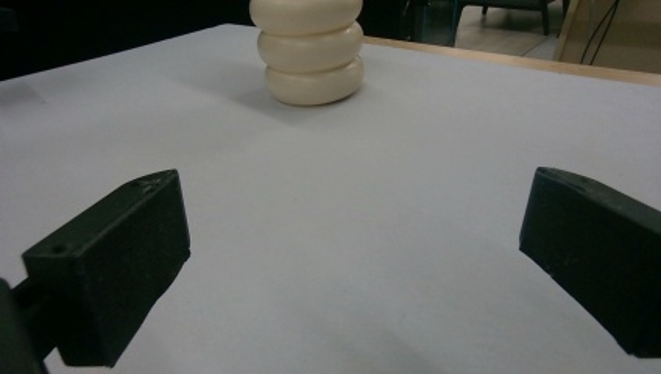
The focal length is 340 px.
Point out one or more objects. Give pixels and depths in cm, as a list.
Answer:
- cup [312,53]: 29.5 cm

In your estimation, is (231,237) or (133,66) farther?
(133,66)

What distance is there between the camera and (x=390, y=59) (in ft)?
1.400

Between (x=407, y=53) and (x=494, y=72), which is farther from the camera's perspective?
(x=407, y=53)

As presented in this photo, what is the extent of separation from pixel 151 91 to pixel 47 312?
410 mm

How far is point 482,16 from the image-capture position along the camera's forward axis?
11.452 ft

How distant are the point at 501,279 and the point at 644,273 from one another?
10.5cm

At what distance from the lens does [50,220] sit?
223 mm

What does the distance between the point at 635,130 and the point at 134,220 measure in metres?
0.321

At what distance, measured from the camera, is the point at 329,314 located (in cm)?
15.1

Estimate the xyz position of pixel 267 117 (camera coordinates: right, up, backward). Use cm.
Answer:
(-5.9, 6.5, -32.0)

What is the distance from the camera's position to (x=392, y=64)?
41.2 centimetres

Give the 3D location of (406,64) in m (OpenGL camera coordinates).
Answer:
(0.092, 0.147, -0.407)

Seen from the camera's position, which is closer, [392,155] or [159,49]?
[392,155]

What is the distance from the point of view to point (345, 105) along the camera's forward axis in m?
0.327

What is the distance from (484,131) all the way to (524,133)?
0.029 meters

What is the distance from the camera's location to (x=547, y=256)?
0.079 m

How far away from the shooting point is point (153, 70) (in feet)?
1.542
